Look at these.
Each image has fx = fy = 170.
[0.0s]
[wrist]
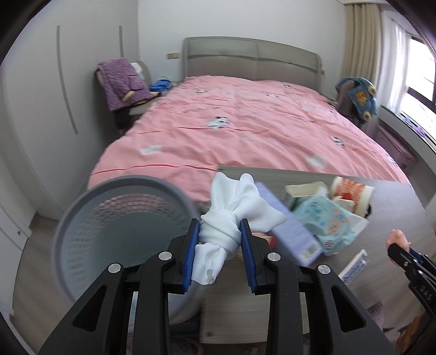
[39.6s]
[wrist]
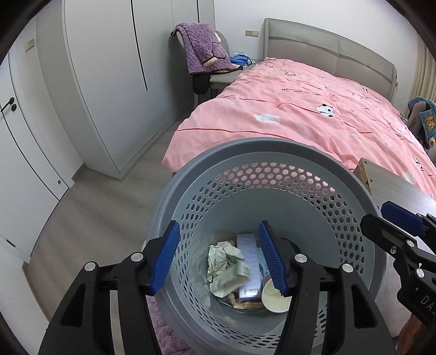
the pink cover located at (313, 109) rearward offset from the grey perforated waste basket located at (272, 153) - 28.5cm
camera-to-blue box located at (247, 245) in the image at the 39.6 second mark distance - 34.2cm
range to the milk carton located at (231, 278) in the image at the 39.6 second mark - 26.4cm
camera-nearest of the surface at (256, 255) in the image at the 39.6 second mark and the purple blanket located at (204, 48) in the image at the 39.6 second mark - the surface at (256, 255) in the image at the 39.6 second mark
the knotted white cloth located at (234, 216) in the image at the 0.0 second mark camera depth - 11.9cm
